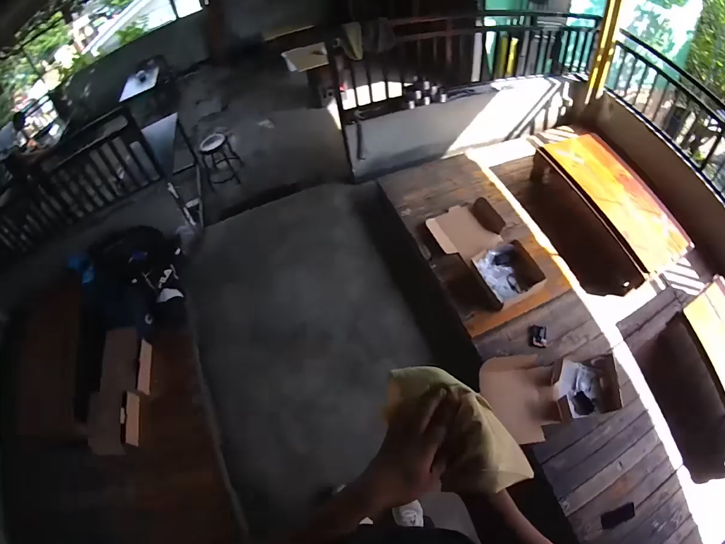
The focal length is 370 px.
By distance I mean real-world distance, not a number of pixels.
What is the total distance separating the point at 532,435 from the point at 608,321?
68.0cm

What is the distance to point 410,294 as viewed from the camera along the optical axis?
1.713 metres

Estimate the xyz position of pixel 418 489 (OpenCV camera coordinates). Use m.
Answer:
(0.071, 0.274, 0.400)

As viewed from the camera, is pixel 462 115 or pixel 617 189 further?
pixel 462 115

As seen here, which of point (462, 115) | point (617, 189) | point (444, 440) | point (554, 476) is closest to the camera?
point (444, 440)

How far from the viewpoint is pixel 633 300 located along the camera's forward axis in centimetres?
141.8

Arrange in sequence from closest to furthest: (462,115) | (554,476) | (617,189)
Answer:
1. (554,476)
2. (617,189)
3. (462,115)

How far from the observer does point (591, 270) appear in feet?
5.086

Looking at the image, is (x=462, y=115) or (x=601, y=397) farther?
(x=462, y=115)

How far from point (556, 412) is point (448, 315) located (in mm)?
643

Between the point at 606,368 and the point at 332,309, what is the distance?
52.25 inches

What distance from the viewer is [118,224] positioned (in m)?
1.647

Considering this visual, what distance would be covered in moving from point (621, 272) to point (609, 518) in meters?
1.144

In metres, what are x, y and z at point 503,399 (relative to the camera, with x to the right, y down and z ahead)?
(0.571, 0.511, 1.341)

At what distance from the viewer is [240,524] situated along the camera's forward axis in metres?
1.242

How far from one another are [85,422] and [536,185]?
99.75 inches

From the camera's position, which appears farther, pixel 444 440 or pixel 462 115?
pixel 462 115

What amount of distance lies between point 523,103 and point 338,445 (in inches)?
91.56

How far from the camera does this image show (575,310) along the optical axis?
1.501 meters

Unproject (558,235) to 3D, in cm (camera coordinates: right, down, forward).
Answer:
(99.8, -19.4, 167.1)

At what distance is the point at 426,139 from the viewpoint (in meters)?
2.008

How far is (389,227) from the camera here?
1.893 meters

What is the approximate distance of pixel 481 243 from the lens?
66.14 inches
